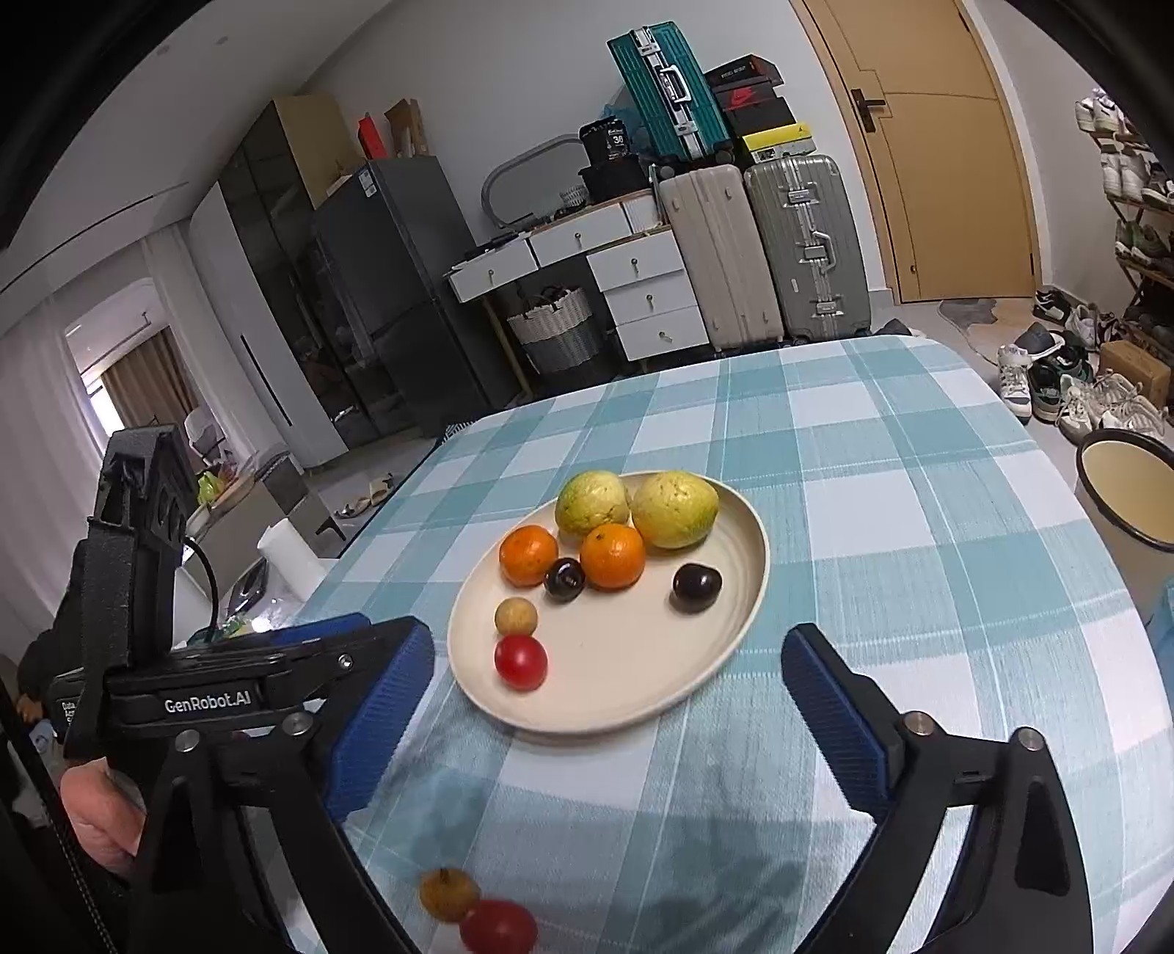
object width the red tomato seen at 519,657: 29 mm
